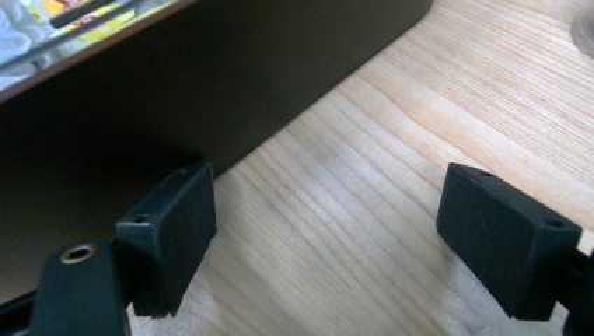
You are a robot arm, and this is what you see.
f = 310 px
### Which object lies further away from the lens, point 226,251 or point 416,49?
point 416,49

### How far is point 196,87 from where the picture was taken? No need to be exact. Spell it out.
three inches

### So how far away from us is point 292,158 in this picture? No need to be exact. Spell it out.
five inches

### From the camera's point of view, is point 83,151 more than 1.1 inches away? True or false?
true

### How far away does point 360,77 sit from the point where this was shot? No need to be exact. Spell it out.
five inches

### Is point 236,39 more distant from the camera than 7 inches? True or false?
false

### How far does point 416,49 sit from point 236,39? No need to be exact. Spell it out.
four inches

